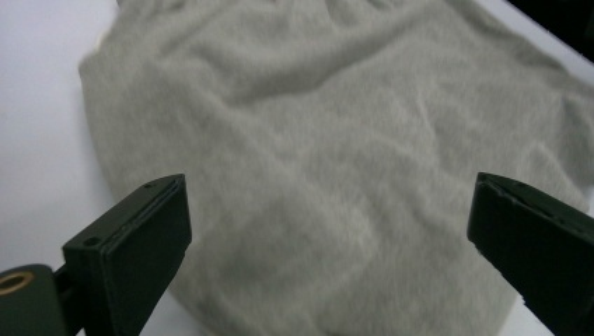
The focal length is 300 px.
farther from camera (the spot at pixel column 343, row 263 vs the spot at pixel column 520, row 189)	spot at pixel column 343, row 263
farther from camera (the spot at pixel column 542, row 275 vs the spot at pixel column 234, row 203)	spot at pixel column 234, row 203
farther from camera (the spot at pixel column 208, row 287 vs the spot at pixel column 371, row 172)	spot at pixel column 371, row 172
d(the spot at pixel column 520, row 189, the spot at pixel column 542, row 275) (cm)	2.1
